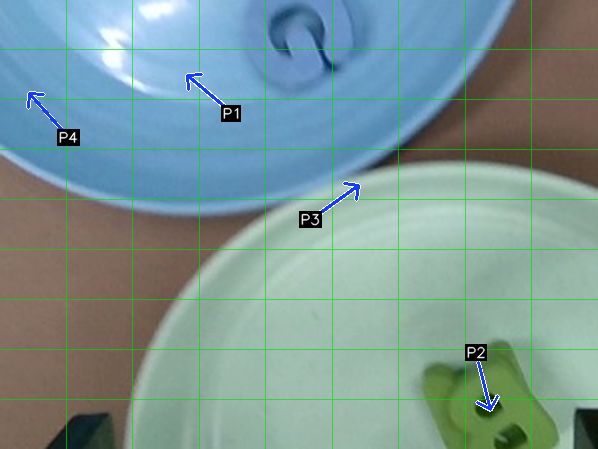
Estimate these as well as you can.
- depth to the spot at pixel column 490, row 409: 229 mm.
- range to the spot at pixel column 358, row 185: 210 mm.
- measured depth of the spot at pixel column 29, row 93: 242 mm.
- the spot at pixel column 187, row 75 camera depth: 238 mm.
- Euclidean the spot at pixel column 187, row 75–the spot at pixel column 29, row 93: 47 mm.
